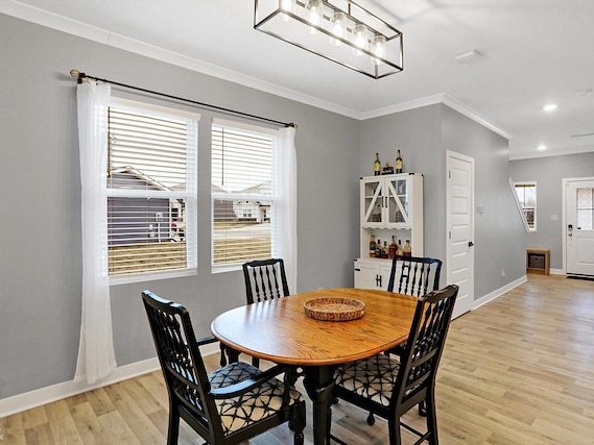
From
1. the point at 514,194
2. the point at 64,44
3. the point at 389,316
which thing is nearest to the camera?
the point at 389,316

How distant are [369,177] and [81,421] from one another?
3.66 m

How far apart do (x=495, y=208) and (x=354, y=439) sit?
4653 millimetres

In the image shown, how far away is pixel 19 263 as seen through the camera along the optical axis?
7.89 feet

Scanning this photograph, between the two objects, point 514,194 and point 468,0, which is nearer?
point 468,0

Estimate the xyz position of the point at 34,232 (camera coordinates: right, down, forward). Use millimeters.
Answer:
(-1781, 71, 2461)

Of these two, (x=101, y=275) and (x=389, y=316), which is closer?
(x=389, y=316)

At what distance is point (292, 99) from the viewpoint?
13.1 ft

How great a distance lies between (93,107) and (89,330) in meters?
1.59

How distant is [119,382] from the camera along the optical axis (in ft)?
9.18

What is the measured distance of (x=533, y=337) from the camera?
12.4ft

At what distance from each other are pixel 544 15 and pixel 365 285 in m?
3.10

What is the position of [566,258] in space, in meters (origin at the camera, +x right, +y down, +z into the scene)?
(5.71, 0.77, 7.40)

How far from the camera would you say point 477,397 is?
2526 mm

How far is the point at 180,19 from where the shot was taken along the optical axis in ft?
8.28

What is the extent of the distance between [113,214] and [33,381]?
1261mm

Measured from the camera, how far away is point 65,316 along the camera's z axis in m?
2.57

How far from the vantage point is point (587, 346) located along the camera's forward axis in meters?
3.49

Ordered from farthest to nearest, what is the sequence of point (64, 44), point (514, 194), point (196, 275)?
point (514, 194)
point (196, 275)
point (64, 44)

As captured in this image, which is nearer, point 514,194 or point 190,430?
point 190,430

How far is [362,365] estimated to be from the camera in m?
1.94

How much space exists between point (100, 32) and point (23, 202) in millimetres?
1352

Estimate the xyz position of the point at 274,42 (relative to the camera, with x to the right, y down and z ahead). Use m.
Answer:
(-0.18, -1.44, 2.83)
